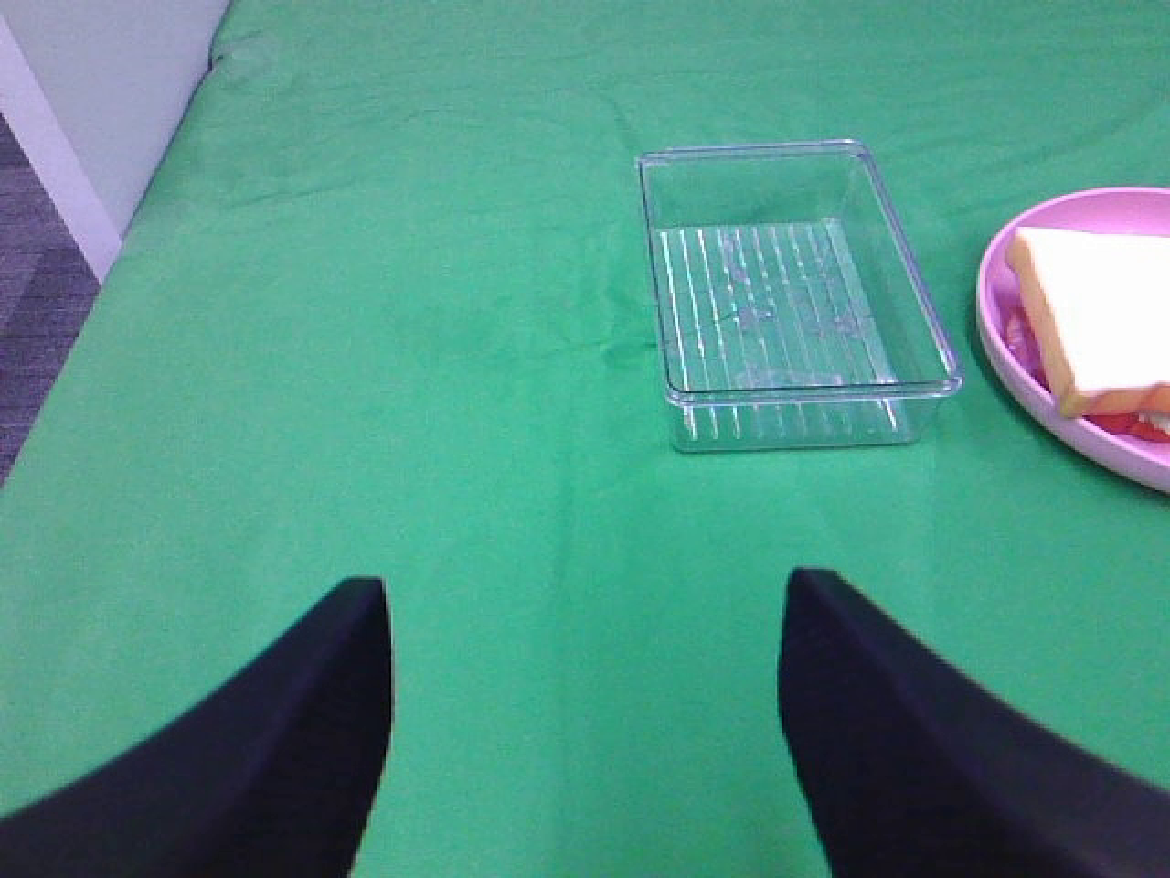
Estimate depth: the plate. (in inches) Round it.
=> The plate sits about 19 in away.
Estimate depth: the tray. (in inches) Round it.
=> The tray sits about 20 in away.
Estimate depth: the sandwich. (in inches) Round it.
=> The sandwich sits about 17 in away.
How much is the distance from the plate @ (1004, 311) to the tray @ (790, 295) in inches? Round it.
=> They're about 4 in apart.
